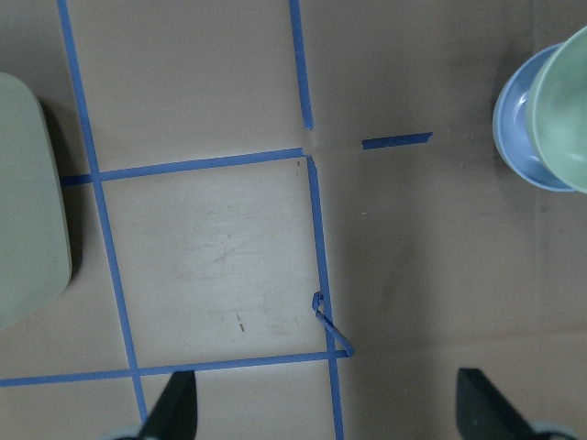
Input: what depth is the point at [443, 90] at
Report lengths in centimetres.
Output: The photo places the point at [443, 90] at a depth of 44.2 cm.
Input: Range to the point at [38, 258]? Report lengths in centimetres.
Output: From the viewpoint of this photo, the point at [38, 258] is 46.3 cm away.
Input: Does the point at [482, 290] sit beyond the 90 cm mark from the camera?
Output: no
